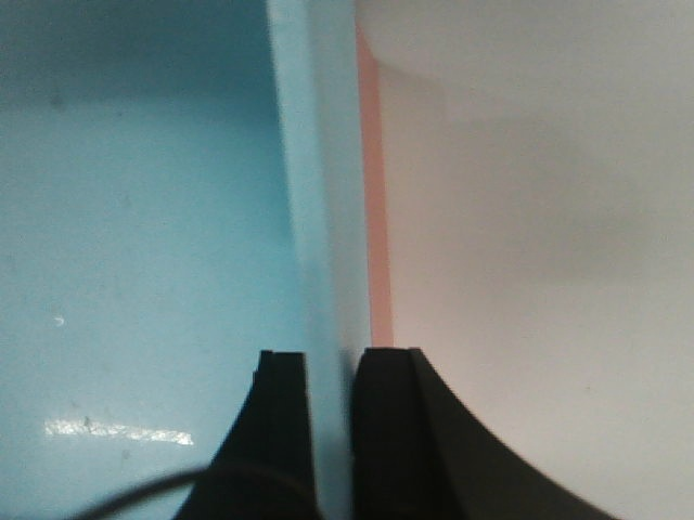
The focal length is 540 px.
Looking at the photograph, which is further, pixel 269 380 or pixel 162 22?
pixel 162 22

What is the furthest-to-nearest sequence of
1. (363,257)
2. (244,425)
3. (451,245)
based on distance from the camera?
1. (451,245)
2. (363,257)
3. (244,425)

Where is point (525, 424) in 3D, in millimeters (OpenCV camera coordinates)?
(95, 97, 288)

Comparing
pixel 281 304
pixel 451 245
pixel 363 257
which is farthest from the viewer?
pixel 451 245

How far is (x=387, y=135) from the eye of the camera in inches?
9.20

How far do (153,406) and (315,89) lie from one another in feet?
0.564

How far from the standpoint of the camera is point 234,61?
0.195 m

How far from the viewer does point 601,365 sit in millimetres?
271

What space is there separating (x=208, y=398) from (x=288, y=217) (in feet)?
0.254

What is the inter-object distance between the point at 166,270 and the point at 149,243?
0.012 meters

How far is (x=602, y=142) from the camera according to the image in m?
0.230

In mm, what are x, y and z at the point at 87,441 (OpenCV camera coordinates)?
(-102, 79, 213)

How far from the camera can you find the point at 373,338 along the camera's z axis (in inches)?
7.16

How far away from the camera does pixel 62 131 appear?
7.81 inches

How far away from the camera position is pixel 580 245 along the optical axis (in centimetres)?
24.4

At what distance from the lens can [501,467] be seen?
74 millimetres

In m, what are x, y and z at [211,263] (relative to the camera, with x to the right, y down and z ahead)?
(-0.052, 0.008, 0.206)

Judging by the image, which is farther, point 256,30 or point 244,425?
point 256,30

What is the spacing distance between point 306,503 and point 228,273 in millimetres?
147

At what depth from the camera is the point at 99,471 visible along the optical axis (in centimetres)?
21.8

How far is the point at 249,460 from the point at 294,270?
0.444 feet

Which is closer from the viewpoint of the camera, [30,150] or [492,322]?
[30,150]

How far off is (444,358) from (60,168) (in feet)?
0.677
